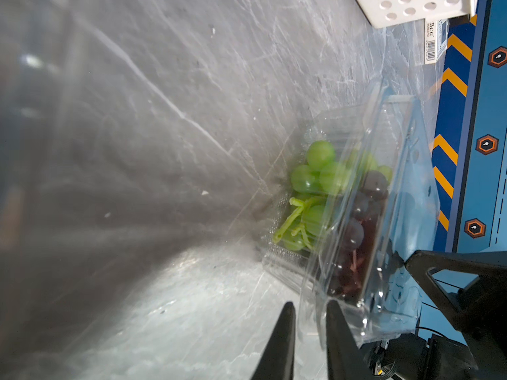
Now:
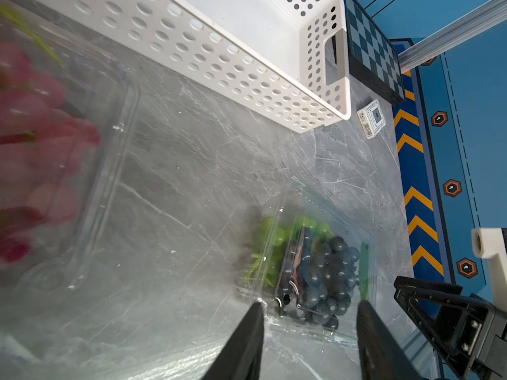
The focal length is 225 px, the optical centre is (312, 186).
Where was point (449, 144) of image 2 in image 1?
[500, 92]
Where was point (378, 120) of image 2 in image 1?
[443, 39]
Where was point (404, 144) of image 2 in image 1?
[445, 82]
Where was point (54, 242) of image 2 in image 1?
out of view
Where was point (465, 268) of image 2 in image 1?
[472, 228]
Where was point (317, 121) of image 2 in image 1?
[420, 10]
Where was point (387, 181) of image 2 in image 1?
[427, 124]
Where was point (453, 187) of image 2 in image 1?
[488, 143]
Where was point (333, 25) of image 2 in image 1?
out of view
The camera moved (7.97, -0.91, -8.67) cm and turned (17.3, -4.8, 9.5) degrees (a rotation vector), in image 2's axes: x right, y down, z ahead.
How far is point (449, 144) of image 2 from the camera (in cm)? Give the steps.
Match in image 1: (500, 92)
Lens distortion: small, but non-square pixels can throw off triangulation
Depth by eye ~ 62.5 cm
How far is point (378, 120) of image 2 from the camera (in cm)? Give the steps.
Match in image 1: (443, 39)
Lens distortion: small, but non-square pixels can throw off triangulation
Depth by eye ~ 52.2 cm
